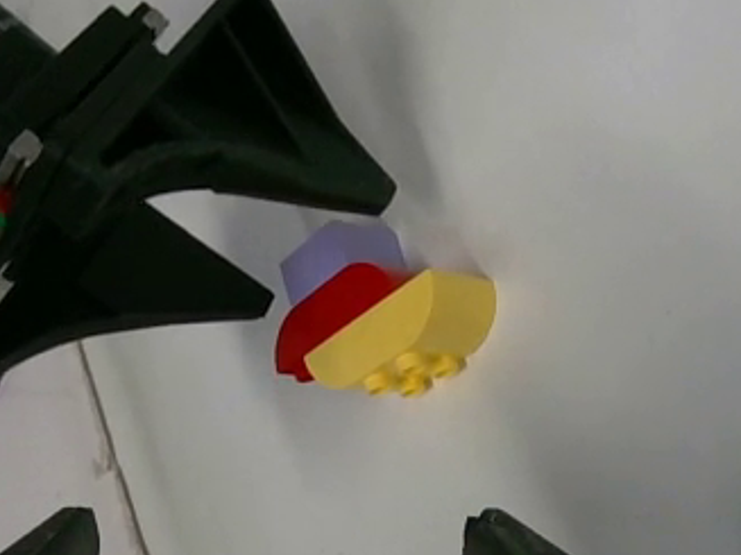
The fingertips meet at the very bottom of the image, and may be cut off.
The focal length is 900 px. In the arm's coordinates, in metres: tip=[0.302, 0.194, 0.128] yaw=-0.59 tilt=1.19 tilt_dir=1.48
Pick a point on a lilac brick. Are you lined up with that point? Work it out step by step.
Lilac brick: pixel (341, 243)
Where the gripper would land if it went straight down: (687, 511)
Error right in the picture ≈ -0.102 m
Error up in the picture ≈ 0.092 m
Picture right, in the arm's axes = (cos(yaw), sin(yaw)) = (cos(-0.59), sin(-0.59)) = (0.831, -0.556)
Picture up, in the arm's axes = (-sin(yaw), cos(yaw)) = (0.556, 0.831)
Move = error right × picture right + error up × picture up = -0.102 × (0.831, -0.556) + 0.092 × (0.556, 0.831) = (-0.034, 0.133) m
New position = tip + move = (0.302, 0.194) + (-0.034, 0.133) = (0.268, 0.327) m
Length of the move = √((-0.034)² + 0.133²) = 0.137 m
Lined up (within 0.02 m)? 0.137 ≥ 0.02, so no
